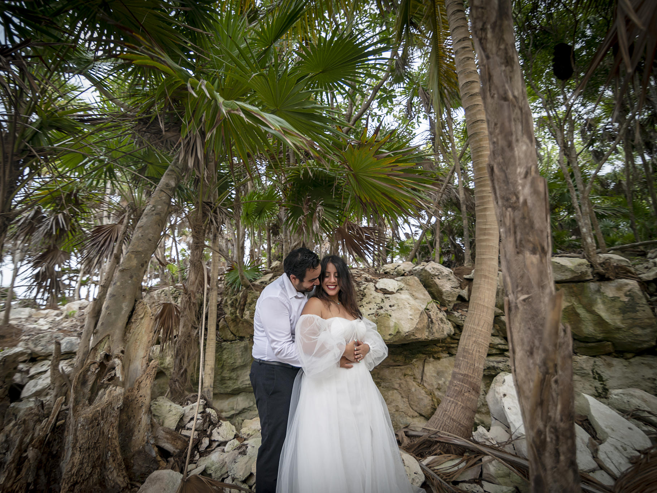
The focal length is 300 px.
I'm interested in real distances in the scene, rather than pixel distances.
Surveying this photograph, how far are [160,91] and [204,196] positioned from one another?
1085mm

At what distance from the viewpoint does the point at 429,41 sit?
3.82m

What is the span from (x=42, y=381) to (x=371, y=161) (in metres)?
4.67

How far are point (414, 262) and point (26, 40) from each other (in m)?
7.81

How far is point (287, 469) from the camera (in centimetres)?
198

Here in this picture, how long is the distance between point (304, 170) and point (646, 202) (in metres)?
7.27

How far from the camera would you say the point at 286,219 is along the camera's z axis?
397 cm

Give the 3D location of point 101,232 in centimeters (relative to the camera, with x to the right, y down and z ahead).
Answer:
(-269, -17, 350)

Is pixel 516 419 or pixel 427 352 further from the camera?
pixel 427 352

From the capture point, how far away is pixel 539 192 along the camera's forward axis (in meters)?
1.33

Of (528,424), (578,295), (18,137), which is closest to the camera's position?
(528,424)

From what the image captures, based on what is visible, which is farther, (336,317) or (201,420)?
(201,420)

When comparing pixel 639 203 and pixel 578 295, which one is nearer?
pixel 578 295

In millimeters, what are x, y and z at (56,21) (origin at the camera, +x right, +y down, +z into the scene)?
(-2263, -1863, 2442)

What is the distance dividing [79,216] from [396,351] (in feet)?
15.4

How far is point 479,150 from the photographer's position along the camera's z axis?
111 inches

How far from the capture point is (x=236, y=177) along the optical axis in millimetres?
3966

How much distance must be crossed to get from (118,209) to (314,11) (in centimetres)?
327

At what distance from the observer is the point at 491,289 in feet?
9.33

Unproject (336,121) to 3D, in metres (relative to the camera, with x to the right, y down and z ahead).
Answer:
(0.06, -1.10, 2.69)

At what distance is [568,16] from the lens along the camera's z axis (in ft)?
17.7

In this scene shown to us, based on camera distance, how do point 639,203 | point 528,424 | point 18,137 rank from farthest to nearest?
point 639,203 > point 18,137 > point 528,424

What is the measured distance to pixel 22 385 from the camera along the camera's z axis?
3.64 metres
